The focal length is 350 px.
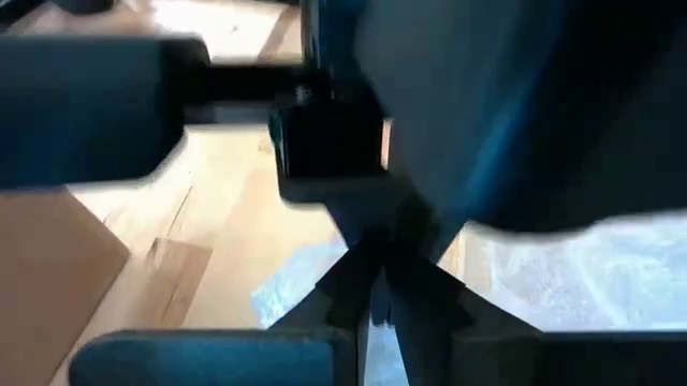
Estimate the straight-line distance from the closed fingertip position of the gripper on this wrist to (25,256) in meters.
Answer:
0.183

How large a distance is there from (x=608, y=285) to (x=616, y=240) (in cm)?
4.6

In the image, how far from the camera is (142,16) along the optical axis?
418 millimetres

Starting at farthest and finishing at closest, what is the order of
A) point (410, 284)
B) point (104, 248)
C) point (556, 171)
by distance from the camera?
1. point (104, 248)
2. point (410, 284)
3. point (556, 171)

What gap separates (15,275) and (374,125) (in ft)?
0.644

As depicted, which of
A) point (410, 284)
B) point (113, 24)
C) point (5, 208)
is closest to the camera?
point (410, 284)

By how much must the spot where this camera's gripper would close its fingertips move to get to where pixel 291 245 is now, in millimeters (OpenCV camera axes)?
(-52, 18, 157)

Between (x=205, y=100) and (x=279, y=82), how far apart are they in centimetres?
1.9

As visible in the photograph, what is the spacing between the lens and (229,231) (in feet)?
0.882

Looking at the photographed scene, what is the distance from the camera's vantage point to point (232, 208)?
0.919 feet

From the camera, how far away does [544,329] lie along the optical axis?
24.4 centimetres

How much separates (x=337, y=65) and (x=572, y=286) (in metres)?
0.271

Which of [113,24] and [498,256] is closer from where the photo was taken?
[498,256]

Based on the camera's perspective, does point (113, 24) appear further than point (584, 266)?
Yes

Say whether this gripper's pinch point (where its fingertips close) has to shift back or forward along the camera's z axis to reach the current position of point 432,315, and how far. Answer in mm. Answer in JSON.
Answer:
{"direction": "back", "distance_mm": 44}

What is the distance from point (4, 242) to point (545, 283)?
0.332m

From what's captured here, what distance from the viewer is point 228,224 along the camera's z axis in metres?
0.272

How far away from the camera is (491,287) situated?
0.849ft

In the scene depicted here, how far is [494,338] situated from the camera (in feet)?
0.148

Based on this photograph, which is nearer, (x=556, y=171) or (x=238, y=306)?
(x=556, y=171)

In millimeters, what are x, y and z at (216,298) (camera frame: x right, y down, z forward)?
(-90, 71, 240)

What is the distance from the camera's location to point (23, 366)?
18.6cm

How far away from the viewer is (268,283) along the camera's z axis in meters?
0.247

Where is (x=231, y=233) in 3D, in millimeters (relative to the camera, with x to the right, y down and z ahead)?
(-89, 28, 268)

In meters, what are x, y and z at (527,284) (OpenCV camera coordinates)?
(0.138, 0.067, 0.262)

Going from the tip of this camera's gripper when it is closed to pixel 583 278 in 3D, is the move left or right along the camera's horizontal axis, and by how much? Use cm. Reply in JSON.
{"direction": "right", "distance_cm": 17.5}
